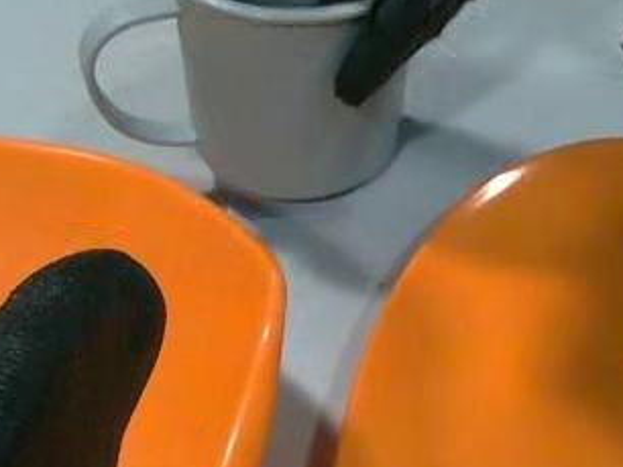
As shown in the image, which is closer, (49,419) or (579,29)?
(49,419)

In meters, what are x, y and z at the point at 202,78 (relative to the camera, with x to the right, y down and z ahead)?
(-0.034, -0.049, 0.266)

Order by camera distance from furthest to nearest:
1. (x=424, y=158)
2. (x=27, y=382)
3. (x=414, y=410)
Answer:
(x=424, y=158)
(x=414, y=410)
(x=27, y=382)

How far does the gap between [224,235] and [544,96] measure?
6.71 inches

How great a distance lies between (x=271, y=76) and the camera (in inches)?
9.89

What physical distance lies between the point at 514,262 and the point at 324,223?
0.228 ft

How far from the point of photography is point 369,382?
0.235 m

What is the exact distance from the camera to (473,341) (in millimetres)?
244

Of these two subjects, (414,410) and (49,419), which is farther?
(414,410)

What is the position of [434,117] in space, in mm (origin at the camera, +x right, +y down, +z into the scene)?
(49, -46, 328)

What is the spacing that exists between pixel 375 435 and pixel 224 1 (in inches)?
5.03

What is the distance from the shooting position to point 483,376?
23.7cm

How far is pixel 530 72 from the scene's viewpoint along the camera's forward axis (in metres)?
0.339

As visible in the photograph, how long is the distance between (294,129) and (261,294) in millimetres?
78

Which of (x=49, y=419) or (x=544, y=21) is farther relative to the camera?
(x=544, y=21)

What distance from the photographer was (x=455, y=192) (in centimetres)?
30.1

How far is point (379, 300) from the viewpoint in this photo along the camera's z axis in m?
0.272

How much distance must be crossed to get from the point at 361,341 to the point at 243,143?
0.250ft

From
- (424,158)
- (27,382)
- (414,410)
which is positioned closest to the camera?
(27,382)

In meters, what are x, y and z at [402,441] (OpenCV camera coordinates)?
(0.024, 0.055, 0.223)

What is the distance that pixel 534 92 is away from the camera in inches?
13.06

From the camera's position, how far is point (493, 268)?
0.258 meters

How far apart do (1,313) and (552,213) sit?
21.8 centimetres
